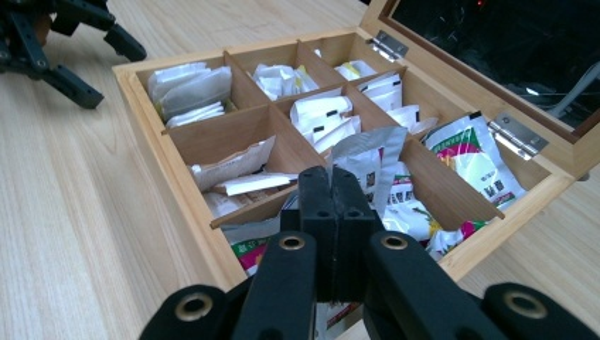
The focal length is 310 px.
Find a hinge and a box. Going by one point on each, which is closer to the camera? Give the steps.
Hinge: at (511, 132), depth ≈ 22.6 cm
Box: at (450, 91), depth ≈ 25.4 cm
Comparison: 22.6 < 25.4
Answer: hinge
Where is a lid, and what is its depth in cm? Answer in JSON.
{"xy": [480, 43], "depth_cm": 179.6}
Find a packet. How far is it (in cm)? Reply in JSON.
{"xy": [462, 142], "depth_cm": 22.5}
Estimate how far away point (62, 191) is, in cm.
22.5
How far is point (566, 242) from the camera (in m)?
0.261
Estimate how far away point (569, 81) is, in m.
1.670
